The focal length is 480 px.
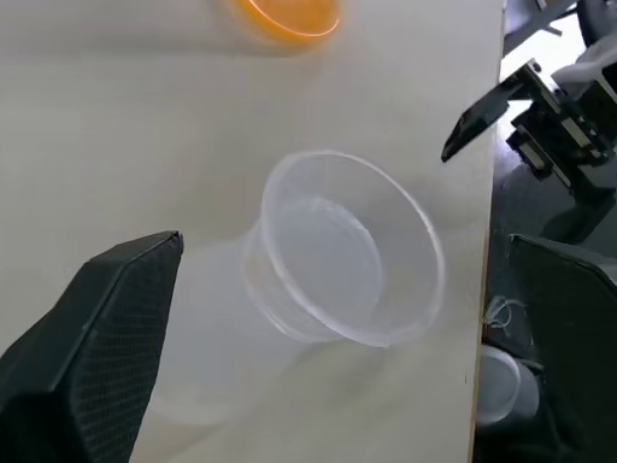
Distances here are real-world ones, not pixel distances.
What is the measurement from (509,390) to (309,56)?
0.322 meters

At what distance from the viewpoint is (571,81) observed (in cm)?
27.1

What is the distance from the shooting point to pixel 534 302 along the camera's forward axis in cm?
9.4

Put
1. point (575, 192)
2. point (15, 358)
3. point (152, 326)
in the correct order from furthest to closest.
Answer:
point (575, 192) → point (152, 326) → point (15, 358)

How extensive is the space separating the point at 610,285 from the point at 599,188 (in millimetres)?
272

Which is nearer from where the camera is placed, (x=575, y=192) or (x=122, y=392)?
(x=122, y=392)

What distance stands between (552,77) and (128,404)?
0.303 m

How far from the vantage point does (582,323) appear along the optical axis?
0.076 meters

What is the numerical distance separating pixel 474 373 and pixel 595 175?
0.492ft

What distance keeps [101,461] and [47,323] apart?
0.020 meters

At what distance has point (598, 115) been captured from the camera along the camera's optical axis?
0.264 m

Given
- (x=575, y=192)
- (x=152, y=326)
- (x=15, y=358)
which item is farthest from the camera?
(x=575, y=192)

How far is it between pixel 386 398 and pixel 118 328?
0.235 m

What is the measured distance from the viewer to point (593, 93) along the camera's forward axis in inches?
10.23

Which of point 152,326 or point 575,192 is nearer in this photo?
point 152,326

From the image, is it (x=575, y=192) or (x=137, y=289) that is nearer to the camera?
(x=137, y=289)

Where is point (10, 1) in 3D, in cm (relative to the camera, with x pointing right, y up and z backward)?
(-17.0, 13.1, -26.3)

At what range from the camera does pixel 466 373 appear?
312 mm

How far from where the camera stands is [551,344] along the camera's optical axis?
0.086 metres

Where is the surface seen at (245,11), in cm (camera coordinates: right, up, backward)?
(-4.7, 16.4, -34.6)

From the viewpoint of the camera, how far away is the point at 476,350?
1.062 ft

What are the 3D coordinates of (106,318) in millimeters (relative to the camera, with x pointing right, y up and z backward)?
(-28, -12, -66)

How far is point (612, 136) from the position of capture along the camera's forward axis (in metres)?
0.265
